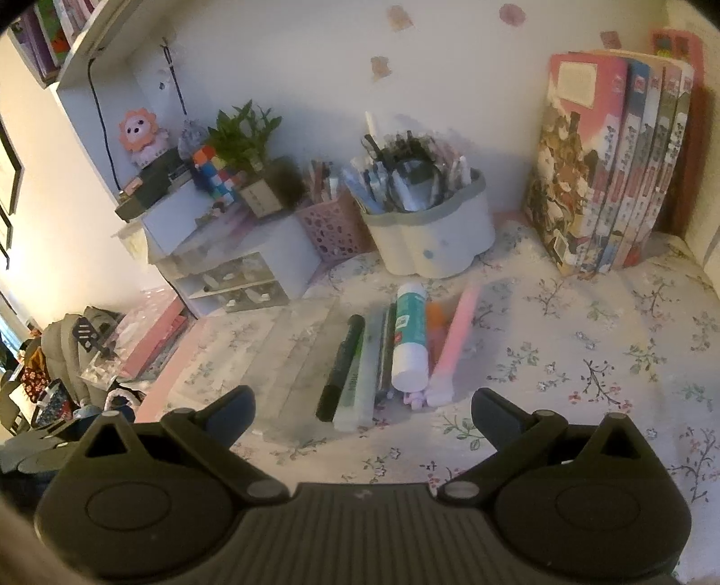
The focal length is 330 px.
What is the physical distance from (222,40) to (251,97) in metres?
0.11

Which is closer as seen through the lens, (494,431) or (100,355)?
(494,431)

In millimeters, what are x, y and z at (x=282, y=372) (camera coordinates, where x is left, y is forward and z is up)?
(88, 359, -67)

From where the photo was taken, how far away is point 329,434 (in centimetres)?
27.5

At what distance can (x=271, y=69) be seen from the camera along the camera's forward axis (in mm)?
361

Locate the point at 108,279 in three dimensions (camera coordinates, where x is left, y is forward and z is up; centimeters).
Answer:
(81.3, 84.4, 10.5)

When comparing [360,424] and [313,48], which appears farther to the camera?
[313,48]

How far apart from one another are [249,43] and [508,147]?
15.04 inches

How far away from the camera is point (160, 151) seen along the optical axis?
40.4 centimetres

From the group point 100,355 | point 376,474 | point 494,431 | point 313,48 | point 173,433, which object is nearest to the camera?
point 173,433

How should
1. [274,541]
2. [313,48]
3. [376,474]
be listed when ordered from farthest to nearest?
[313,48] → [376,474] → [274,541]

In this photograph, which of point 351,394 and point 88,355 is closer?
point 351,394

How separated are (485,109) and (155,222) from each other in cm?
45.4

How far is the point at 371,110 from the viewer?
0.38m

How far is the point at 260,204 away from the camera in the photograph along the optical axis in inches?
17.49

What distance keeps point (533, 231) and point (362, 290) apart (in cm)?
22.5

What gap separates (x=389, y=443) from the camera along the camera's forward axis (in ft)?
0.82

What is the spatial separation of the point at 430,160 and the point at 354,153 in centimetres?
16.0

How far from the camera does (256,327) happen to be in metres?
0.44

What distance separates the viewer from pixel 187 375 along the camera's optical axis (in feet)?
1.41

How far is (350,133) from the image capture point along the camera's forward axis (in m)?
0.41

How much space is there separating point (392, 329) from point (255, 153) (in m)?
0.31

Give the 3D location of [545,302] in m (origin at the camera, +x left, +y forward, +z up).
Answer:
(-0.173, 0.284, 0.009)
